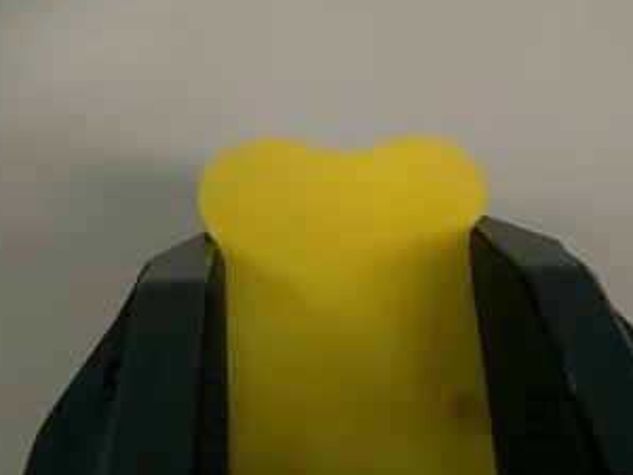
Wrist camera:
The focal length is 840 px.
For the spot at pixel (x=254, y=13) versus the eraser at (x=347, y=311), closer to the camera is the eraser at (x=347, y=311).
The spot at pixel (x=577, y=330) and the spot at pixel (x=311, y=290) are 31 millimeters apart.
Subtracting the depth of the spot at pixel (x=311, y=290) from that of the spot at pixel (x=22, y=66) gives 30 millimeters.
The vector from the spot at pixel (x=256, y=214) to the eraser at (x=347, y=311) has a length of 15 millimeters.
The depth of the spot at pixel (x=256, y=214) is 95 millimeters.
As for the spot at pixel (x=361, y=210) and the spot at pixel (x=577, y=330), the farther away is the spot at pixel (x=361, y=210).
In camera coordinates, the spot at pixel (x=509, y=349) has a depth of 83 millimeters.
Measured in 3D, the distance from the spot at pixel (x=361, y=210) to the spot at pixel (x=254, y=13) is 50 millimeters.
